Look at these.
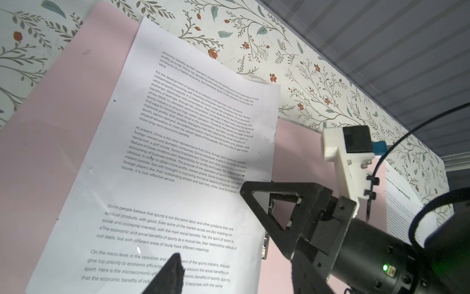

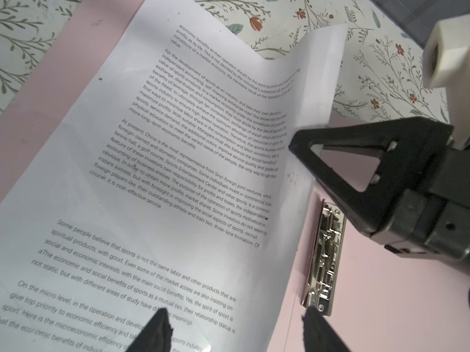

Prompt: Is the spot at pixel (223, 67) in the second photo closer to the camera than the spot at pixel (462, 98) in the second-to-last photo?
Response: Yes

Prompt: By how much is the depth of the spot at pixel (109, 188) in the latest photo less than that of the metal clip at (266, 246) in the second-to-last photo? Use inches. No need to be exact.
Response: 3 inches

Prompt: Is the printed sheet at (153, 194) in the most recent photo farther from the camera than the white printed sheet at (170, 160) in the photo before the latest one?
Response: No

